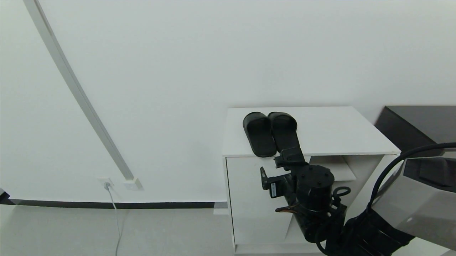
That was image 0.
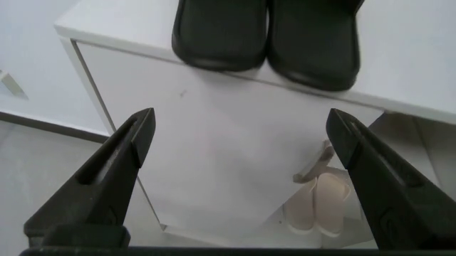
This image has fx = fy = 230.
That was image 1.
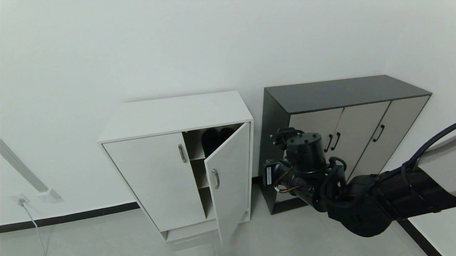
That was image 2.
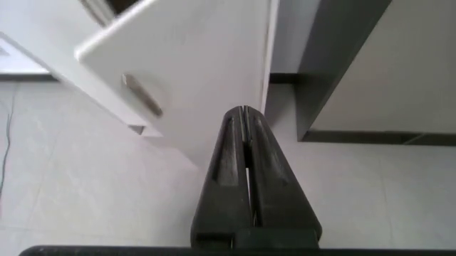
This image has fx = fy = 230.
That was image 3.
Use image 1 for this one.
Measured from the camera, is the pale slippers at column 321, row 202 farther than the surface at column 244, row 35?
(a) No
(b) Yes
b
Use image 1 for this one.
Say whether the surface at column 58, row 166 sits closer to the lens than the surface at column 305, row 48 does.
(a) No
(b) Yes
a
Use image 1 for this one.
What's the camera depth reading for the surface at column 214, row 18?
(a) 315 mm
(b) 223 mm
b
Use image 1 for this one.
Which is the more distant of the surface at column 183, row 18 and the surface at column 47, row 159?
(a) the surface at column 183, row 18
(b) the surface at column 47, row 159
b
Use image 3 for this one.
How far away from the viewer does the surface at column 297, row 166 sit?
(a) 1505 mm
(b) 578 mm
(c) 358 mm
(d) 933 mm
d
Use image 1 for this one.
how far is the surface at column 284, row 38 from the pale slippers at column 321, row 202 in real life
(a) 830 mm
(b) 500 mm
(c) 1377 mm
b
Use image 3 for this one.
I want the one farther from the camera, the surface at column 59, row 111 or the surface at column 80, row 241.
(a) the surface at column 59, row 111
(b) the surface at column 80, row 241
a
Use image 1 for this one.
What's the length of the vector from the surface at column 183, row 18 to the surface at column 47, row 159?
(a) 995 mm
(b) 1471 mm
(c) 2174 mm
a
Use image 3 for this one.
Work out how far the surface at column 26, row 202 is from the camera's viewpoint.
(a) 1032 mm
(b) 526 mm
a
